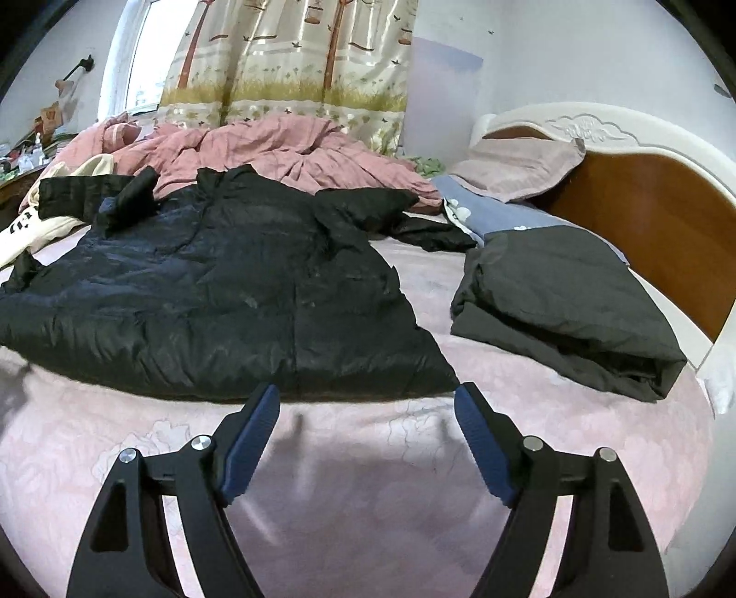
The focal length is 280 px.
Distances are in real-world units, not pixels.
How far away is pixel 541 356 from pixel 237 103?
4.598 ft

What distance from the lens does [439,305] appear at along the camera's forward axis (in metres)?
0.311

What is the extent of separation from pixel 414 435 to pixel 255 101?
135.4 centimetres

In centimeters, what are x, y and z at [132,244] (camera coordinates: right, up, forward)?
(-33.3, 9.3, 29.1)

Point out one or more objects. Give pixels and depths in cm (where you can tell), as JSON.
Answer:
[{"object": "folded dark garment", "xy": [566, 318], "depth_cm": 21.1}, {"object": "rumpled pink duvet", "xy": [285, 152], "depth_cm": 66.2}, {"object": "wooden headboard", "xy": [644, 221]}]

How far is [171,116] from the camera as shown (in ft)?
2.686

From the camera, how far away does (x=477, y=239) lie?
0.525m

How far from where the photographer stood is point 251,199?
0.424 m

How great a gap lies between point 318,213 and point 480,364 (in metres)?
0.324

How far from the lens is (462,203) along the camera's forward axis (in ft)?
2.063

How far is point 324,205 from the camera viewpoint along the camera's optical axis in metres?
0.426

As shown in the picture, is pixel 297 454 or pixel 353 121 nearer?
pixel 297 454

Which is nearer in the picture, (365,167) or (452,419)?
(452,419)

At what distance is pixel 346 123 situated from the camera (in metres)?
1.065

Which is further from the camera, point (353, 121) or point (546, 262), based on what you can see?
point (353, 121)

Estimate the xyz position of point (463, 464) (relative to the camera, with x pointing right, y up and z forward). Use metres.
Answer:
(0.055, -0.088, 0.135)

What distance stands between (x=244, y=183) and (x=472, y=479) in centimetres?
52.7

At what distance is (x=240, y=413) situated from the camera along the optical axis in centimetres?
8.5
